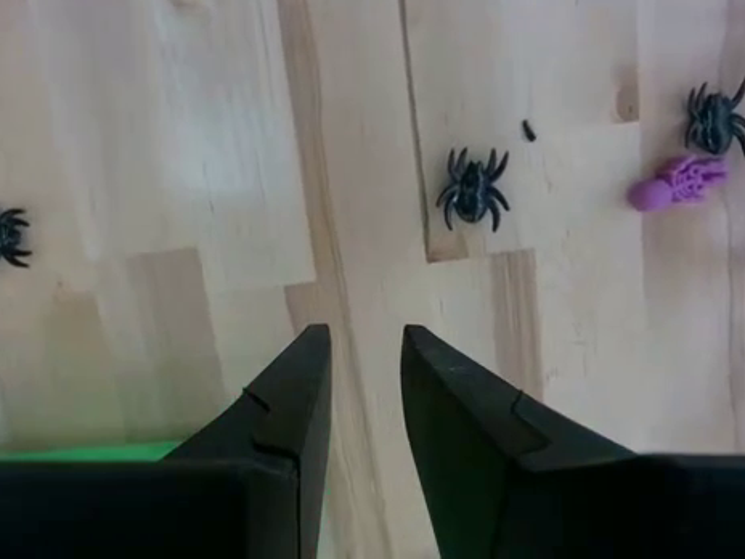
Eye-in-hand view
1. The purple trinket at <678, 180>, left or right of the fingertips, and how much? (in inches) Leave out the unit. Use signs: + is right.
4.7
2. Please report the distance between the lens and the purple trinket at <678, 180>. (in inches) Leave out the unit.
7.5
